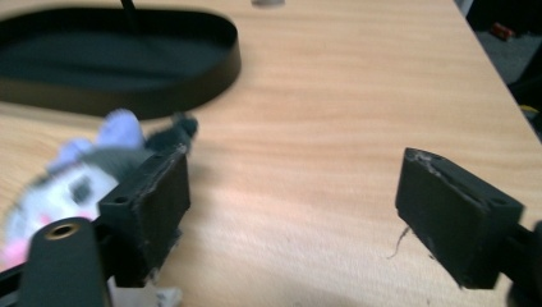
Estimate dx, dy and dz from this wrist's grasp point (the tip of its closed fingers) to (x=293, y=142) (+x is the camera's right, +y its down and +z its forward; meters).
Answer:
(0.007, -0.014, 0.083)

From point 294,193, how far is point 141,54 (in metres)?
0.241

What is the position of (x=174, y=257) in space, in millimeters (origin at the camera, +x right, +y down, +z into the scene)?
(-49, 53, 141)

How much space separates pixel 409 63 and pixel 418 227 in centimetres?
22.3

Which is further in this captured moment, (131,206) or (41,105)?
(41,105)

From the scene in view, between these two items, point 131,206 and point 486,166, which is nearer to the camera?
point 131,206

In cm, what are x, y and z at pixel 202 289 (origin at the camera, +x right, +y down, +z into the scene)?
(-3.2, 6.4, 13.0)

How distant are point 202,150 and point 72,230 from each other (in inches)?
5.23

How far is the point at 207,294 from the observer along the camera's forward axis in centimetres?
12.8

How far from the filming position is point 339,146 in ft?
0.624

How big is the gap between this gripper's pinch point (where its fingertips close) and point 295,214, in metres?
0.052

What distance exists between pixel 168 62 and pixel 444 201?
0.281 metres

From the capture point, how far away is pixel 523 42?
1.452 meters

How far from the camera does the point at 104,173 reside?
0.377ft

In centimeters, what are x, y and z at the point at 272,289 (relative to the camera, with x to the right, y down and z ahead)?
(0.1, 6.3, 12.8)

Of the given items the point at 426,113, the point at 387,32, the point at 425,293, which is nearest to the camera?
the point at 425,293

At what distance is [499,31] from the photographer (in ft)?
4.997

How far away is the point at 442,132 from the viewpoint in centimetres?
19.5

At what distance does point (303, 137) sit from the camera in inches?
7.82

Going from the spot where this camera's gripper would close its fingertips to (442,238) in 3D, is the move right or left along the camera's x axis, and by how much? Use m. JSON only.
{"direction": "right", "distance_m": 0.038}

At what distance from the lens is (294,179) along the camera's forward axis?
0.172m

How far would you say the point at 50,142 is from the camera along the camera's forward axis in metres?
0.206

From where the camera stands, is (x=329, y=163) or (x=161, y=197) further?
(x=329, y=163)

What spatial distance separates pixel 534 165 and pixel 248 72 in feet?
0.733

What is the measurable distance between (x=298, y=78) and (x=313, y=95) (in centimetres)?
2.9

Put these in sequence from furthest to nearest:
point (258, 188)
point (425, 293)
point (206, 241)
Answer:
point (258, 188), point (206, 241), point (425, 293)

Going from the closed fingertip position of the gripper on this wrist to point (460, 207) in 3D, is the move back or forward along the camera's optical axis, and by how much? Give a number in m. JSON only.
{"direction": "back", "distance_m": 0.043}
